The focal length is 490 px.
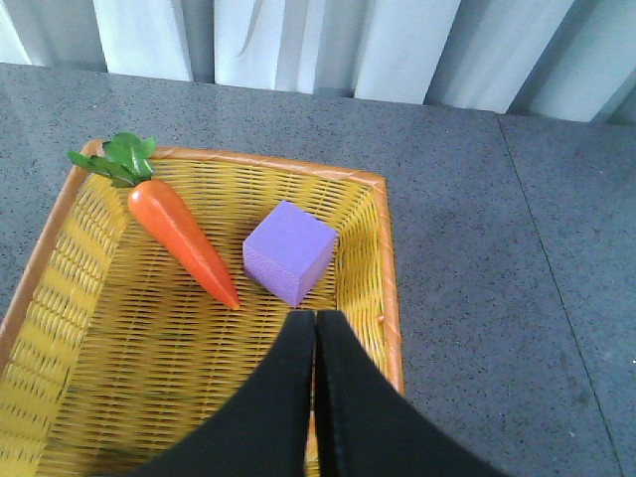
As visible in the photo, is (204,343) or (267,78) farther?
(267,78)

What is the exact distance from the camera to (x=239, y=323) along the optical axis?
438 millimetres

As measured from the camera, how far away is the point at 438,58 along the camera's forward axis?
0.595 metres

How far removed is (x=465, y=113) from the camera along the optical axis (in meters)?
0.662

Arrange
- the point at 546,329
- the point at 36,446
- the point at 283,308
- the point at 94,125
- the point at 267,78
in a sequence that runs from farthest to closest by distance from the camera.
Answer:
the point at 267,78
the point at 94,125
the point at 546,329
the point at 283,308
the point at 36,446

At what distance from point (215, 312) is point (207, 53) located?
1.100 ft

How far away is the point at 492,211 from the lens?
0.570 m

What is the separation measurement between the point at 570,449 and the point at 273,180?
0.357m

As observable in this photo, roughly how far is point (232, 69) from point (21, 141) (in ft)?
0.815

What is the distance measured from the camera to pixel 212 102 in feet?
1.990

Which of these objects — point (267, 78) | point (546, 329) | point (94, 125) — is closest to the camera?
point (546, 329)

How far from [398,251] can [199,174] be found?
220mm

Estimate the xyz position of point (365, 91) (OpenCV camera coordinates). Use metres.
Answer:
(0.066, -0.177, 0.641)

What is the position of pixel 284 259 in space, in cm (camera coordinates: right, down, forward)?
(-2.5, 2.8, 41.1)

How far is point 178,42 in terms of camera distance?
1.860 feet

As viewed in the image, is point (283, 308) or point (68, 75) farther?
point (68, 75)

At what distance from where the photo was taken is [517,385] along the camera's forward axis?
453 millimetres

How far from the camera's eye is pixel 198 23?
0.568 metres

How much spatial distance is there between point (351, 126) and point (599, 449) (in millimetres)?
423

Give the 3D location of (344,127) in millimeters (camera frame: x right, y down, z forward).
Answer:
(37, -125, 614)

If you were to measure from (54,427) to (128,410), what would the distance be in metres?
0.053

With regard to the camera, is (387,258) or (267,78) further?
(267,78)

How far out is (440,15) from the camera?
542 mm
